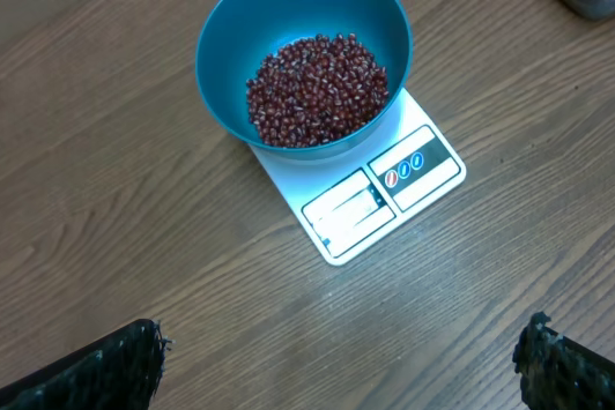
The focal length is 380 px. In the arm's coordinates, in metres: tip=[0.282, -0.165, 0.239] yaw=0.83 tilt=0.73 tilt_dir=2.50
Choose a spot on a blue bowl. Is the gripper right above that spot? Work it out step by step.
Blue bowl: at (252, 27)
Where the gripper would land: (367, 320)
Gap right in the picture ≈ -0.099 m
Gap up in the picture ≈ 0.252 m
Picture right, in the arm's axes = (cos(yaw), sin(yaw)) = (cos(0.83), sin(0.83)) = (0.675, 0.738)
Picture up, in the arm's axes = (-sin(yaw), cos(yaw)) = (-0.738, 0.675)
Move = gap right * picture right + gap up * picture up = -0.099 * (0.675, 0.738) + 0.252 * (-0.738, 0.675) = (-0.253, 0.097) m
Goal = tip + move = (0.282, -0.165) + (-0.253, 0.097) = (0.029, -0.068) m
Length of the move = sqrt((-0.253)^2 + 0.097^2) = 0.271 m
Lined up (within 0.02 m)? 0.271 >= 0.02, so no
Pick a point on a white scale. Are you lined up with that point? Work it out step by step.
White scale: at (355, 192)
Where the gripper would land: (367, 320)
Gap right in the picture ≈ -0.010 m
Gap up in the picture ≈ 0.113 m
Picture right, in the arm's axes = (cos(yaw), sin(yaw)) = (cos(0.83), sin(0.83)) = (0.675, 0.738)
Picture up, in the arm's axes = (-sin(yaw), cos(yaw)) = (-0.738, 0.675)
Move = gap right * picture right + gap up * picture up = -0.010 * (0.675, 0.738) + 0.113 * (-0.738, 0.675) = (-0.090, 0.069) m
Goal = tip + move = (0.282, -0.165) + (-0.090, 0.069) = (0.192, -0.096) m
Length of the move = sqrt((-0.090)^2 + 0.069^2) = 0.113 m
Lined up (within 0.02 m)? 0.113 >= 0.02, so no
